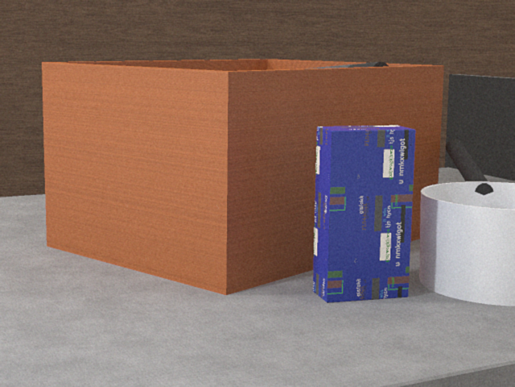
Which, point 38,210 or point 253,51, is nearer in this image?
point 38,210

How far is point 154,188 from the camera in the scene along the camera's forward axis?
95.3 cm

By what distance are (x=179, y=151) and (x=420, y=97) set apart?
35.6cm

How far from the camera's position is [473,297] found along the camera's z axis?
0.889 metres

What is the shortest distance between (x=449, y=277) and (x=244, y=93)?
274 mm

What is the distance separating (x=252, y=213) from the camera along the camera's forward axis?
91.5 cm

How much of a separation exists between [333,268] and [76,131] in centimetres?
35.1

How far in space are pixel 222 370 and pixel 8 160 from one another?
3409 mm

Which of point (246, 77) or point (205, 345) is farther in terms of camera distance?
point (246, 77)

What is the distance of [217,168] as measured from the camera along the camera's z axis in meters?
0.888

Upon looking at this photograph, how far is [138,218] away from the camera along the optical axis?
97.7cm

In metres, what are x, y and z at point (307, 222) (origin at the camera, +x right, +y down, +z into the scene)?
(0.055, 0.031, 0.986)

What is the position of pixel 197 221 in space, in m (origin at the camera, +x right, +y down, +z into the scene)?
(-0.061, 0.028, 0.916)

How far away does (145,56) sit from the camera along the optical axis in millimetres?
3962

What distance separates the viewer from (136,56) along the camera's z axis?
3.955 metres

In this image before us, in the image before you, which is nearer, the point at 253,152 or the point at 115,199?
the point at 253,152

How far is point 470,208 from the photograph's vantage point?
876mm

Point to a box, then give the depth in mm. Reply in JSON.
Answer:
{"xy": [363, 212], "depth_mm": 873}
